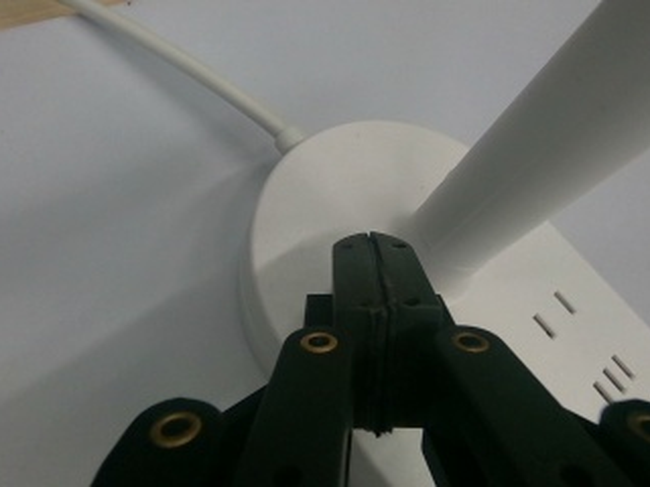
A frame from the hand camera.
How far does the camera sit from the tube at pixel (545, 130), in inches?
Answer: Its depth is about 2.9 in.
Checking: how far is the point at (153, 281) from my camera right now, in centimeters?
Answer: That's 13.1 cm.
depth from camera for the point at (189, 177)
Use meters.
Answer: The camera is 0.150 m from the point at (189, 177).
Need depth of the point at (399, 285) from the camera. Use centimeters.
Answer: 8.0 cm.
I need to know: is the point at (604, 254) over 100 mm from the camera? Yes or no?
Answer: yes
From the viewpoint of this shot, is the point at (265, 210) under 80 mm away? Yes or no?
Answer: no
